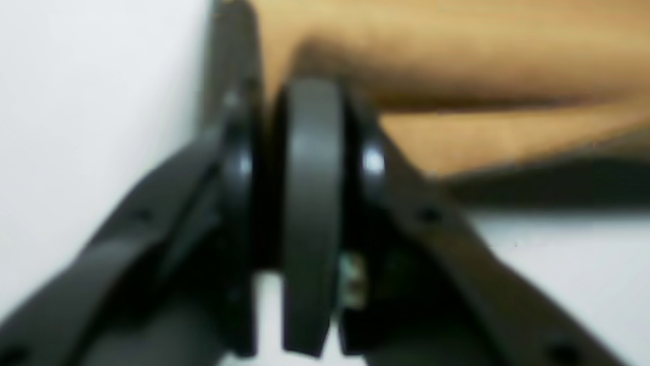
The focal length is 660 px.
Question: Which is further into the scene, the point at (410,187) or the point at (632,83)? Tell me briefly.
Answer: Farther: the point at (632,83)

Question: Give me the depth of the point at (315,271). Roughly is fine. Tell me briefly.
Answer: Depth: 101 millimeters.

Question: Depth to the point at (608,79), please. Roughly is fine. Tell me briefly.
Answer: 195 millimeters or so.

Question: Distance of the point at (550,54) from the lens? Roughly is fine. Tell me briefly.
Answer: It's roughly 189 millimeters from the lens.

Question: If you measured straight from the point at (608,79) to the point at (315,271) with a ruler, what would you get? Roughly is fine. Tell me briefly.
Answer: Close to 134 millimeters.

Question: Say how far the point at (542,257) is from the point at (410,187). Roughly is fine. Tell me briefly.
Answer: Around 125 millimeters, point to point.

